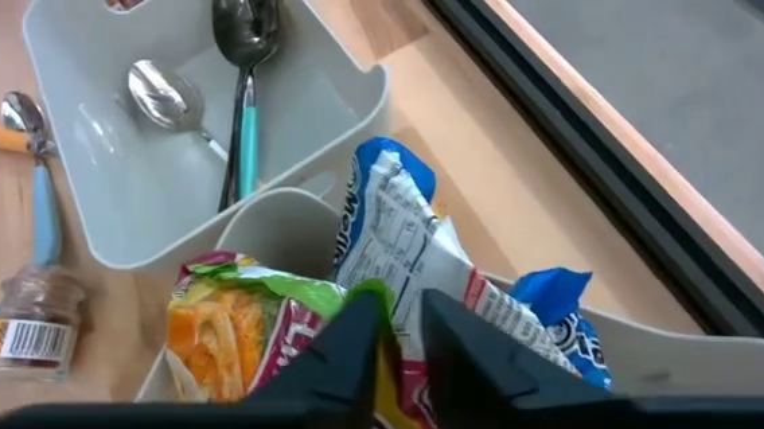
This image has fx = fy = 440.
Which direction, right or left, would you tug the white bin at (144, 172) to get it nearer the middle of the image?
Right
If this photo were printed on thin paper and viewed from the back against a light, which side would the white bin at (144, 172) be on, left or right?
Right
